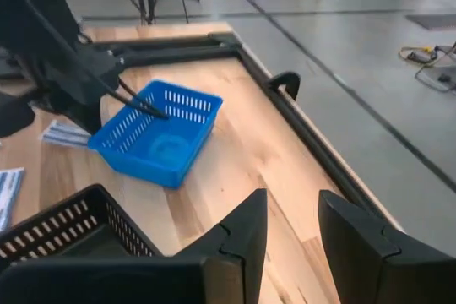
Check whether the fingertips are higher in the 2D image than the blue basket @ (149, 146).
No.
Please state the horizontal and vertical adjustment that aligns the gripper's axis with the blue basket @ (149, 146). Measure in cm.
Shift 18.0 centimetres left and 7.4 centimetres down.
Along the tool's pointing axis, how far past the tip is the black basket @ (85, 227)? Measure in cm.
14.6 centimetres along the approach axis.
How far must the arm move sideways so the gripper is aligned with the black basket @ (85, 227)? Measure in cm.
20.4 centimetres left, more or less.
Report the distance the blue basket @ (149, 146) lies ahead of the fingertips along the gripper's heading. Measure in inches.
10.8 inches ahead.
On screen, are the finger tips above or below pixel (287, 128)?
The finger tips appear below pixel (287, 128) in the image.
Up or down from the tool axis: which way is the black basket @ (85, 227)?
Shift down.
